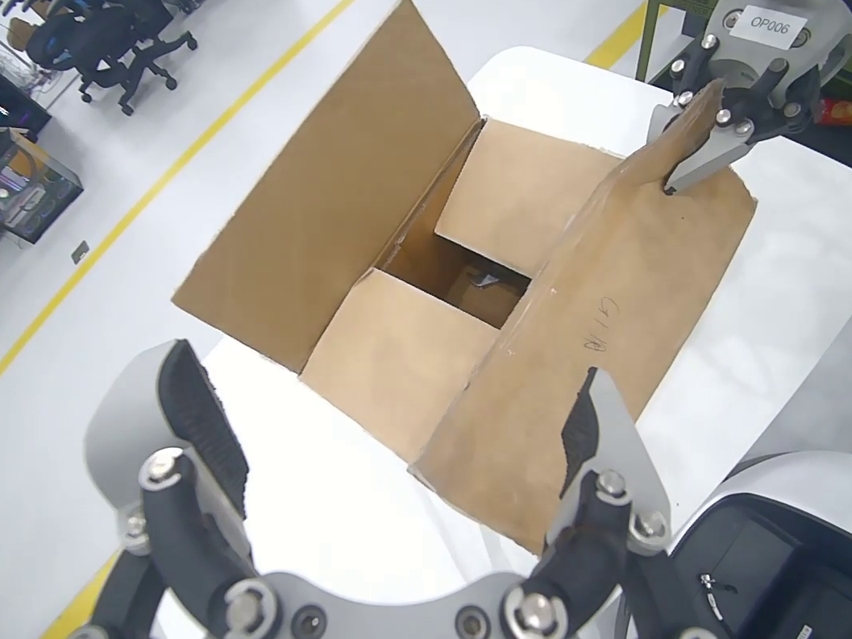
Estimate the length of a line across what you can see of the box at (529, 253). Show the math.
True size ≈ 30.3 cm
Endpoints: (319, 102), (673, 357)
Size in the image = √((673 - 319)² + (357 - 102)²) = 436 px
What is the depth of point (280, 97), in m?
1.877
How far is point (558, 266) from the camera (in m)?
0.230
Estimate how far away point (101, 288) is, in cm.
183.4
